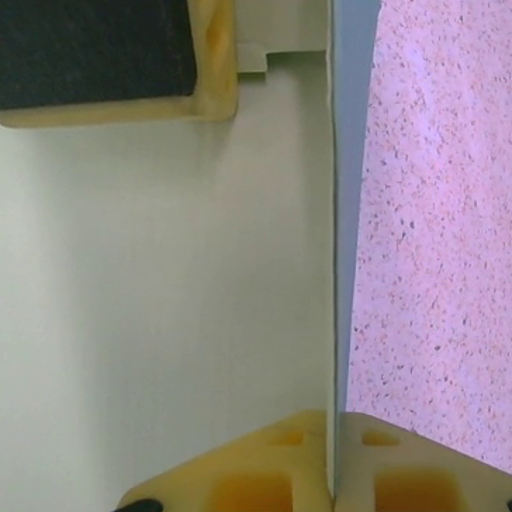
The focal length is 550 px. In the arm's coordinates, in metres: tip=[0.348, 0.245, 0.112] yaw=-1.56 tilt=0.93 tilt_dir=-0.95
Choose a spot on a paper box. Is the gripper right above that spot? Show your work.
Paper box: at (139, 315)
Where the gripper would land: (98, 367)
Error right in the image ≈ 0.011 m
Error up in the image ≈ 0.014 m
Image right, in the arm's axes = (cos(yaw), sin(yaw)) = (cos(-1.56), sin(-1.56)) = (0.011, -1.000)
Image up, in the arm's axes = (-sin(yaw), cos(yaw)) = (1.000, 0.011)
Move = error right × image right + error up × image up = 0.011 × (0.011, -1.000) + 0.014 × (1.000, 0.011) = (0.014, -0.011) m
Goal = tip + move = (0.348, 0.245) + (0.014, -0.011) = (0.362, 0.234) m
Distance to move = √(0.014² + (-0.011)²) = 0.018 m
Lined up (within 0.02 m)? 0.018 < 0.02, so yes
